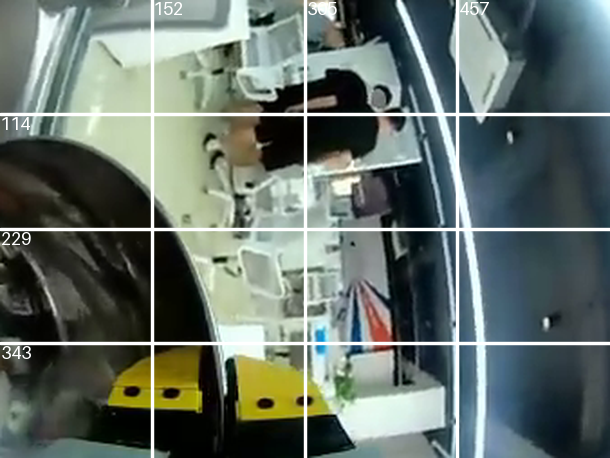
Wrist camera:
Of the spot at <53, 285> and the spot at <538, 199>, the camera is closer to the spot at <53, 285>.
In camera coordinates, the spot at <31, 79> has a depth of 0.29 m.
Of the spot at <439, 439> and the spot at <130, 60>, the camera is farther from the spot at <439, 439>.
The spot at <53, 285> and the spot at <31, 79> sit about 0.27 m from each other.
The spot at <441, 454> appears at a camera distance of 4.06 m.
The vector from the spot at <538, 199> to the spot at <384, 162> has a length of 1.94 m.
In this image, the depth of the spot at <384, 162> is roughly 4.19 m.
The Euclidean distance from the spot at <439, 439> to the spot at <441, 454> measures 0.33 m.
